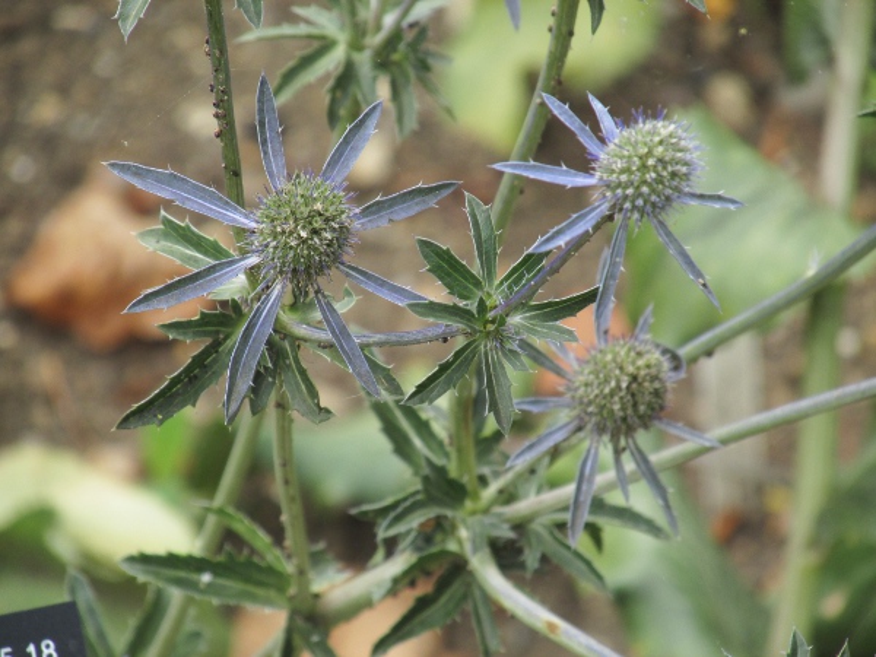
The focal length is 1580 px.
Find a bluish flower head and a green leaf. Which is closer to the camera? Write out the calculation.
Bluish flower head: pixel (288, 240), depth ~ 22.0 cm
Green leaf: pixel (215, 578), depth ~ 26.5 cm
Depths: 22.0 < 26.5
Closer to the camera: bluish flower head
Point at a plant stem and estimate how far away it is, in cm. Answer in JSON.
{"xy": [291, 504], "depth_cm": 26.1}
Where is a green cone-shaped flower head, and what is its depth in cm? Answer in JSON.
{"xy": [302, 231], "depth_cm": 21.9}
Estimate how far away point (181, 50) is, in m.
0.330
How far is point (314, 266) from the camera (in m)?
0.222
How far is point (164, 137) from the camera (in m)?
0.354
